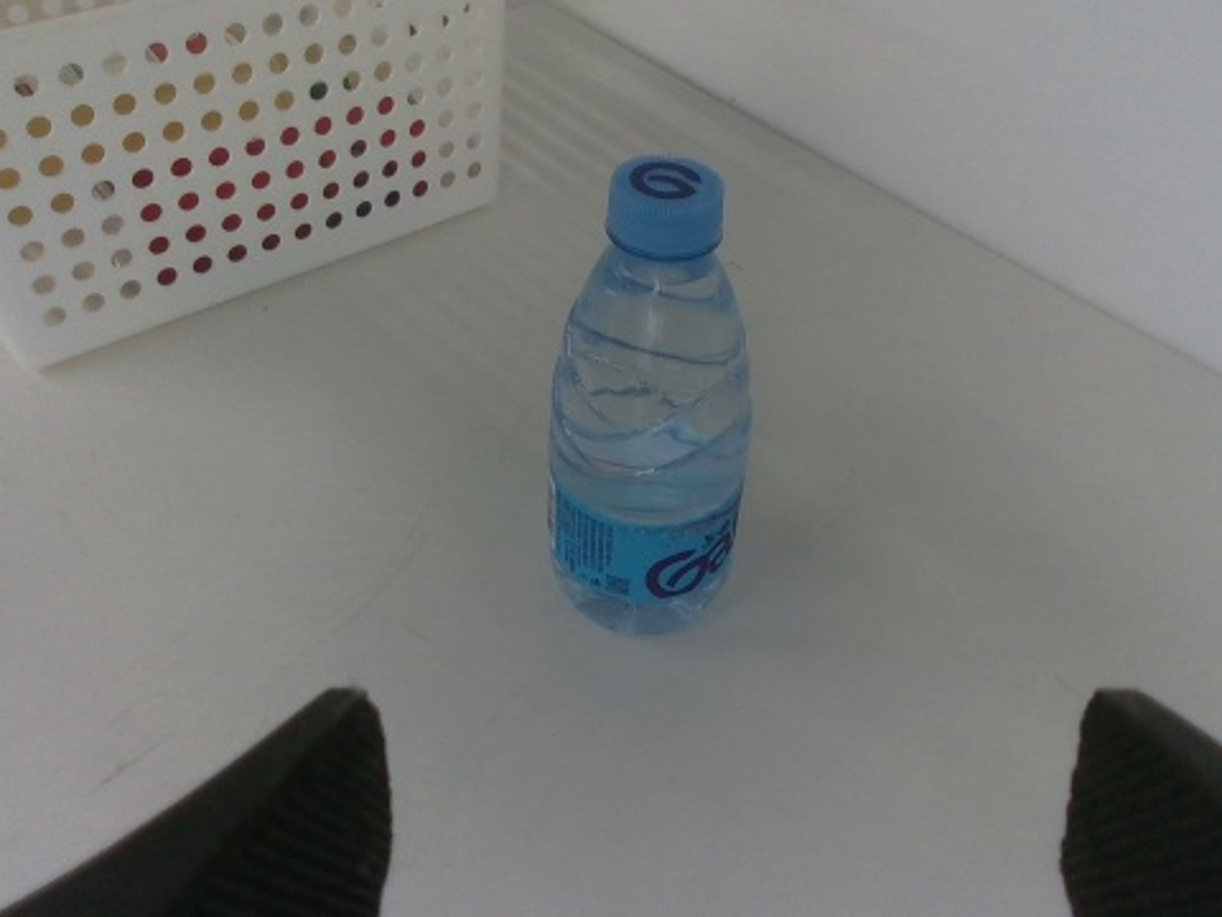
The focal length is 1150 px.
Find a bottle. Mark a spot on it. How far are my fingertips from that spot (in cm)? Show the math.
Where the fingertips would meet: pixel (739, 763), depth ~ 11.9 cm
Bottle: pixel (650, 385), depth ~ 32.6 cm
Forward = object depth - fingertip depth = 32.6 - 11.9 = 20.7 cm
Right of the fingertips ~ -1.4 cm
Down from the fingertips ~ -5.2 cm
Total distance = sqrt(forward**2 + right**2 + down**2) = sqrt(20.7**2 + (-1.4)**2 + (-5.2)**2) = 21.4 cm
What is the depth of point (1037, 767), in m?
0.38
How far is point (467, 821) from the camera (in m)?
0.35
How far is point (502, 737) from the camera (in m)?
0.37
